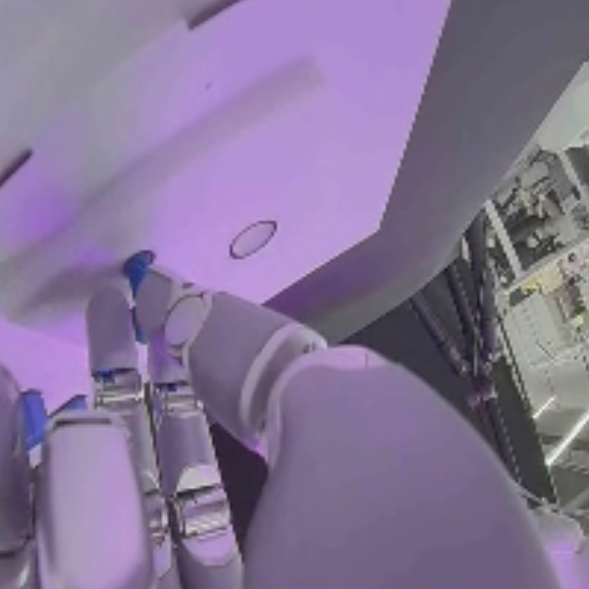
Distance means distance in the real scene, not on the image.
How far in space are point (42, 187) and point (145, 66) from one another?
0.109 feet

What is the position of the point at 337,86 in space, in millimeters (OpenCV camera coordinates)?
(14, -54, 125)

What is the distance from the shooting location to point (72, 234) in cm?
10.2

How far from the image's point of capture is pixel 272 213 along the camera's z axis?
16.8 centimetres

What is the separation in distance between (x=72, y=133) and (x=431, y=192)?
24.1cm

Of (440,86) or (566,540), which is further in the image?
(566,540)

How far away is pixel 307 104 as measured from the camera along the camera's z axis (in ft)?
0.405

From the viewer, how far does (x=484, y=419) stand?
65.7cm

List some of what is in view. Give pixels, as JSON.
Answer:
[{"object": "task board", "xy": [19, 16]}]

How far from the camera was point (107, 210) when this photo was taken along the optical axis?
0.105m

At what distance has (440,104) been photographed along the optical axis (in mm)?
170

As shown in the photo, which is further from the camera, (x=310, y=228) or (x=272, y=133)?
(x=310, y=228)

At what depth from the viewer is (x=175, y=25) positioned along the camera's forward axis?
0.058 meters

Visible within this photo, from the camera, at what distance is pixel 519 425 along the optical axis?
119.3 cm

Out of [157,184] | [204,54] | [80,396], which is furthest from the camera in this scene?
[80,396]

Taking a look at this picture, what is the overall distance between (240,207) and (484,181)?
252 millimetres

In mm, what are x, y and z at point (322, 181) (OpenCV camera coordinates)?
(12, -39, 172)

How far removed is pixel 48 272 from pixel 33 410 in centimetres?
6.9
